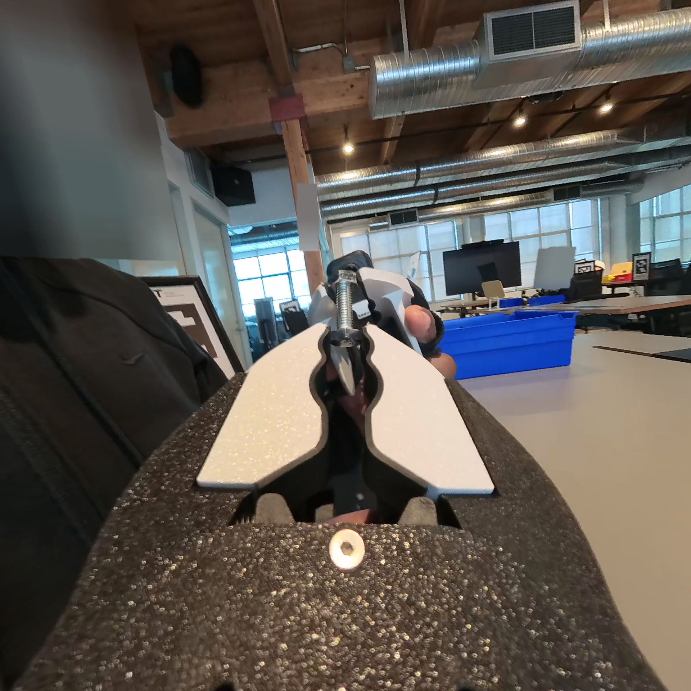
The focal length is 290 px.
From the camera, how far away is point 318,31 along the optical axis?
2.623m

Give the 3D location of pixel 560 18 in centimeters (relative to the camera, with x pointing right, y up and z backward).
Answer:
(155.6, 236.3, -209.8)

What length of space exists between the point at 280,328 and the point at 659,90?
5.631 m

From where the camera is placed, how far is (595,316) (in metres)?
2.244

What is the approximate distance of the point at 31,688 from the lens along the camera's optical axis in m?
0.038

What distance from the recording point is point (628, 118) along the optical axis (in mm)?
4264

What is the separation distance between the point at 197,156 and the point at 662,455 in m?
4.528

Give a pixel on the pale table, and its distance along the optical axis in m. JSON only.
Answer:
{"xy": [560, 430], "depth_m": 0.328}

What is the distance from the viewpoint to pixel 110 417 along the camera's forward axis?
0.176 metres

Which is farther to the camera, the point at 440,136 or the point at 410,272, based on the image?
the point at 440,136

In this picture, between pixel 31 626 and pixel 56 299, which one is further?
pixel 56 299

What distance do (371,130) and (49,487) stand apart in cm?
509.2

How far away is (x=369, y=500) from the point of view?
0.244m

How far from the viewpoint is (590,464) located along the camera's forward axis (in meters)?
0.262

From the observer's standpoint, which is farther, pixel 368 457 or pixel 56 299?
pixel 56 299

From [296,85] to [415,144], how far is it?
2.377 m

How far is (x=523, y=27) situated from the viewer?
6.912 ft

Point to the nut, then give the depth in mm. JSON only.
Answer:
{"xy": [347, 276], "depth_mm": 132}

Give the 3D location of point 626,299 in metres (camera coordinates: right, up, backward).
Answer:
(2.419, 0.398, -2.496)
